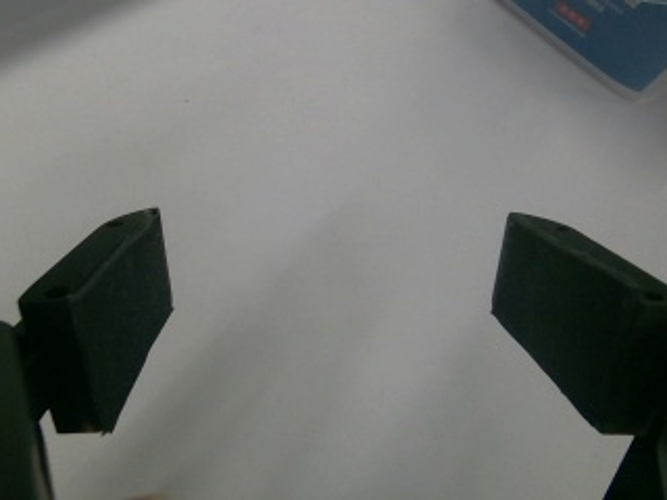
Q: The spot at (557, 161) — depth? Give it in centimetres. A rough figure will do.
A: The z-distance from the camera to the spot at (557, 161) is 21 centimetres.
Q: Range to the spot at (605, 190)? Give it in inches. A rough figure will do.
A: In this image, the depth of the spot at (605, 190) is roughly 8 inches.
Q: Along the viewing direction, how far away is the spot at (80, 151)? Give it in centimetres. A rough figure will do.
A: From where the picture was taken, the spot at (80, 151) is about 16 centimetres away.
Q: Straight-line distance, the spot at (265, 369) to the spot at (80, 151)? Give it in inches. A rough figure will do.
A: Between the spot at (265, 369) and the spot at (80, 151), the distance is 4 inches.
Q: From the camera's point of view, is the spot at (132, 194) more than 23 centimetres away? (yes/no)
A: No
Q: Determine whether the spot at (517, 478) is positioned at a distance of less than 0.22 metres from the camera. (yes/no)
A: Yes
